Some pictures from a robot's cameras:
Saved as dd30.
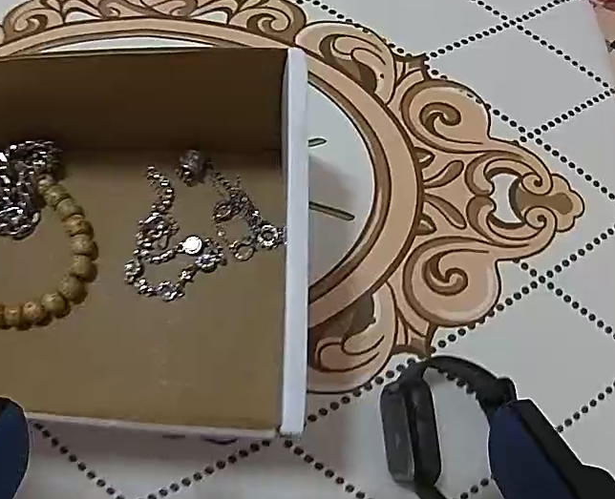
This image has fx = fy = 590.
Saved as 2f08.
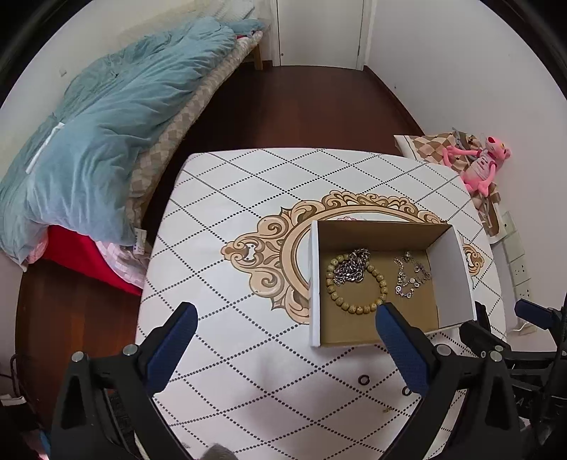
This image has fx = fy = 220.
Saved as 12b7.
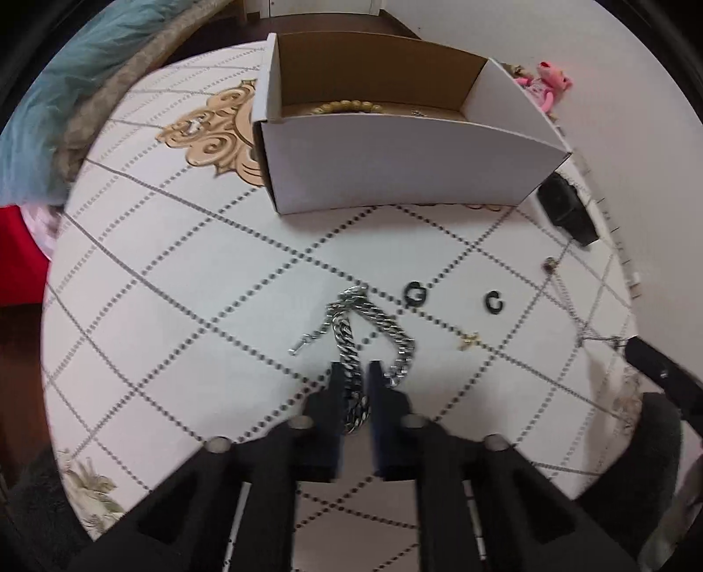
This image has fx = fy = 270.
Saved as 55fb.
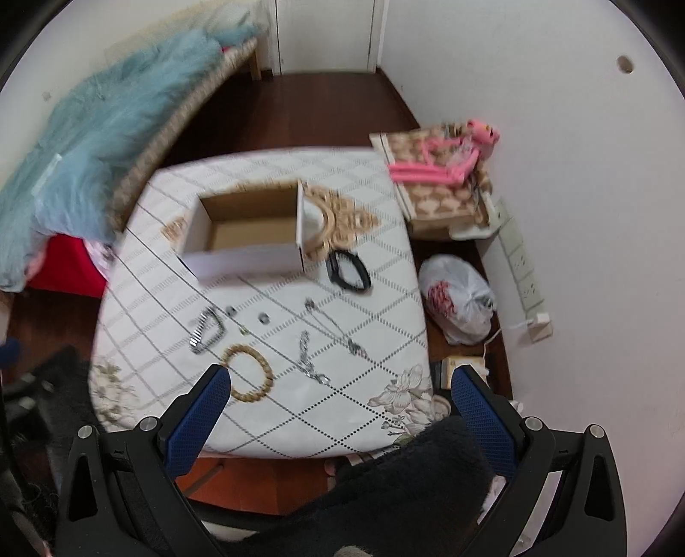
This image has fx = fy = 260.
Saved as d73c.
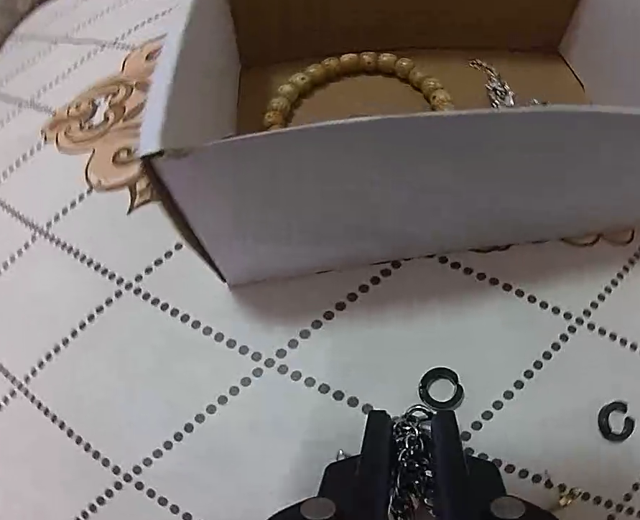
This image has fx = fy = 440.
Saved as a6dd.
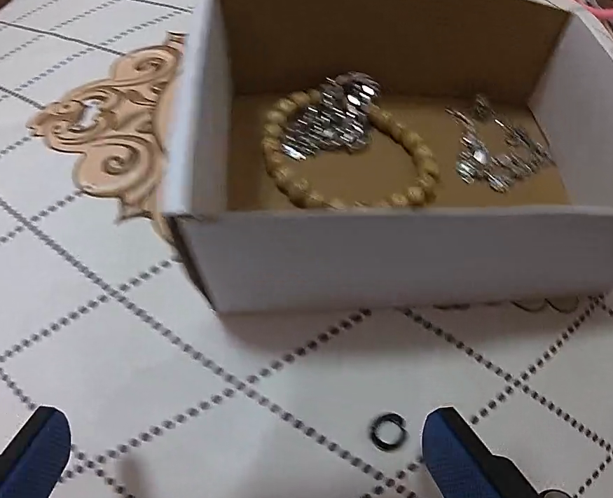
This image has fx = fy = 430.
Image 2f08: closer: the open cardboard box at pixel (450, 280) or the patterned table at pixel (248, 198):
open cardboard box
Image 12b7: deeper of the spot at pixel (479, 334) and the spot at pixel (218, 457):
spot at pixel (479, 334)
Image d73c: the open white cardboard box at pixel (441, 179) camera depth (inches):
4.3
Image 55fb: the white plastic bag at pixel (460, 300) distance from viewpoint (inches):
26.9
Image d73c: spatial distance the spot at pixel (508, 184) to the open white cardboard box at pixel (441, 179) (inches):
0.8
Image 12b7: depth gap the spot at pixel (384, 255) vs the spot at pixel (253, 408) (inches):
1.2
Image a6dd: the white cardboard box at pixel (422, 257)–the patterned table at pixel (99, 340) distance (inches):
4.8
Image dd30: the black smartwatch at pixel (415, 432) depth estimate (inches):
7.4
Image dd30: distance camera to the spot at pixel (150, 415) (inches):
8.4
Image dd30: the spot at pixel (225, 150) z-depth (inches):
9.7
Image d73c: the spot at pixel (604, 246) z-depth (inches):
5.8
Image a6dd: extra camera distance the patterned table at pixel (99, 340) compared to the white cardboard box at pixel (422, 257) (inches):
1.1
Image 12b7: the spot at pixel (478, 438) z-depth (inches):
5.1
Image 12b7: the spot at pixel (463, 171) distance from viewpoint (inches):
5.3
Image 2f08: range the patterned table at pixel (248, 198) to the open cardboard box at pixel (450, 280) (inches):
11.9
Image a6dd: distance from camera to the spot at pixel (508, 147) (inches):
8.0
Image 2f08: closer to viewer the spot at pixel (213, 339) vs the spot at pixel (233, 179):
spot at pixel (213, 339)
